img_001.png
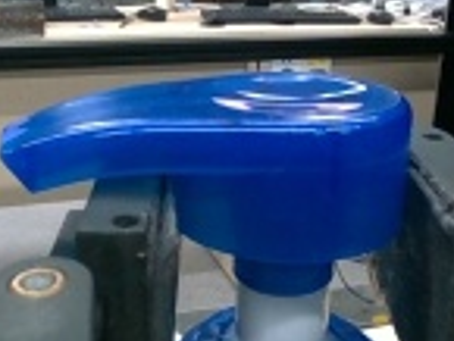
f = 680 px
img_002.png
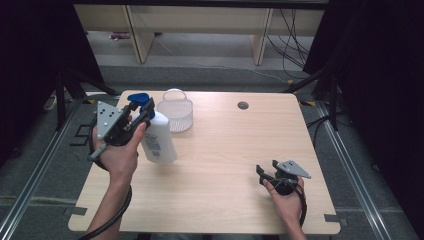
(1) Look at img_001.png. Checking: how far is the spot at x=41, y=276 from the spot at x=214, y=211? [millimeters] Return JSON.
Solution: {"value_mm": 24}
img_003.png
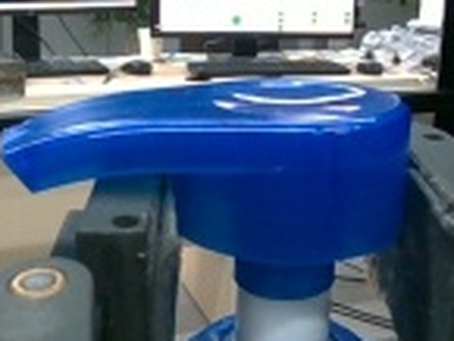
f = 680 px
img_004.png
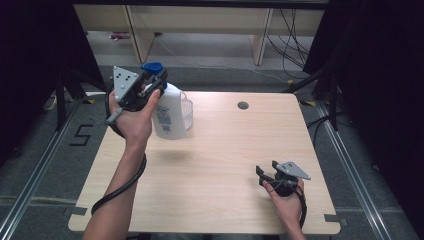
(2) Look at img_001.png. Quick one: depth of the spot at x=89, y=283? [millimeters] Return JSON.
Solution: {"value_mm": 72}
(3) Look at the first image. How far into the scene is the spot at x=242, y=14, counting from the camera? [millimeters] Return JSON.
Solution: {"value_mm": 1819}
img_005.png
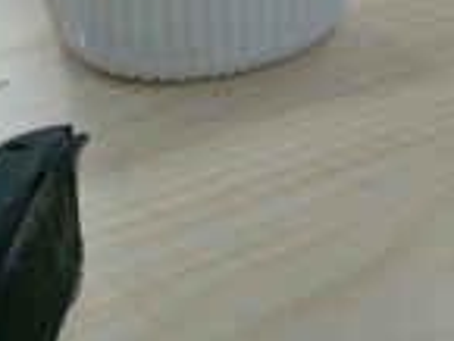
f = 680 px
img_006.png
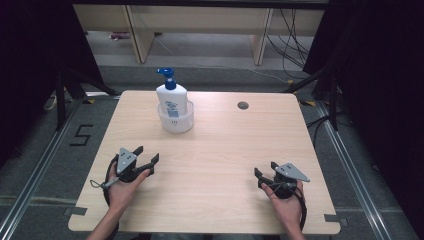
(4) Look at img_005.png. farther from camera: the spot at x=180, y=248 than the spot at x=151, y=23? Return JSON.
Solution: {"value": false}
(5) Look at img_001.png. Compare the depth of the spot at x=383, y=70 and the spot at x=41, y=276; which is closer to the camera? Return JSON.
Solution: {"value": "spot at x=41, y=276"}
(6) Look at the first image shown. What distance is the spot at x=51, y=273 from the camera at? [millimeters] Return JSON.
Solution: {"value_mm": 74}
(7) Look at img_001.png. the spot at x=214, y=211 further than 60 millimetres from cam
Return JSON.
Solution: {"value": true}
